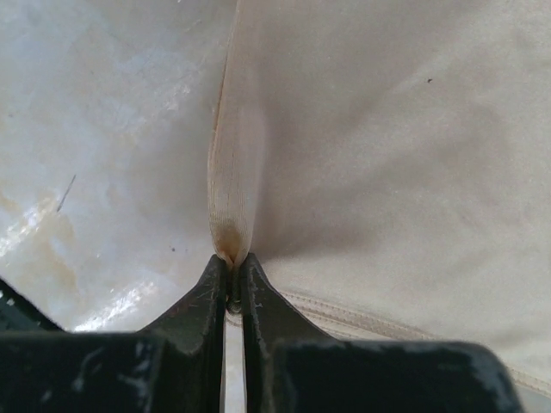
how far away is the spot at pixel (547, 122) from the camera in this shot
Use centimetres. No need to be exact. Around 14 cm
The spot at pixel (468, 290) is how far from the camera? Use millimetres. Around 167 mm
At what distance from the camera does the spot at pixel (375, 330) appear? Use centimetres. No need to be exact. Around 18 cm
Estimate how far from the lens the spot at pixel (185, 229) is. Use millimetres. Around 154 mm
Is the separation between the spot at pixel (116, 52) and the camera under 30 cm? Yes
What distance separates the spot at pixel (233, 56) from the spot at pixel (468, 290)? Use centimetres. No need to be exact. Around 14 cm
